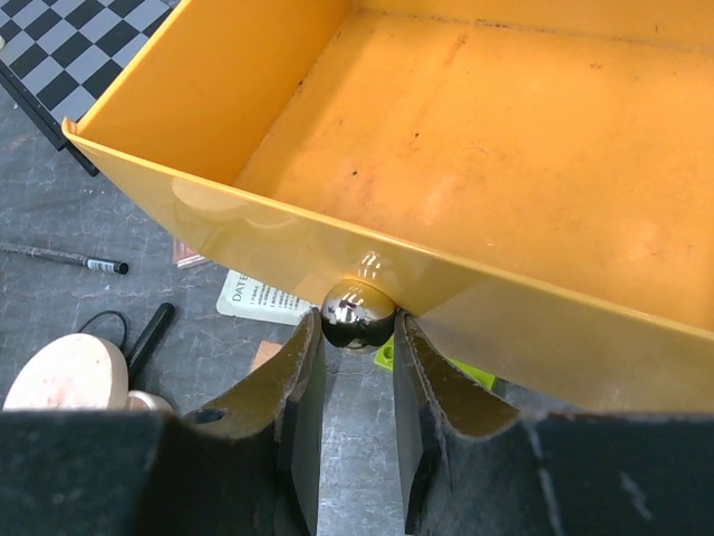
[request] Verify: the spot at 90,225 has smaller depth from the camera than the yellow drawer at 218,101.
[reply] no
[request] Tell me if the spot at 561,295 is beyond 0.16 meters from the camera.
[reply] no
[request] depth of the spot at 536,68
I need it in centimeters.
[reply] 22 centimeters
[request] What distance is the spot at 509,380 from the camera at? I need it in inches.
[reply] 6 inches
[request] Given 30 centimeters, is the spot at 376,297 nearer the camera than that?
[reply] yes
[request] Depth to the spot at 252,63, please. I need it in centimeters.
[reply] 22 centimeters
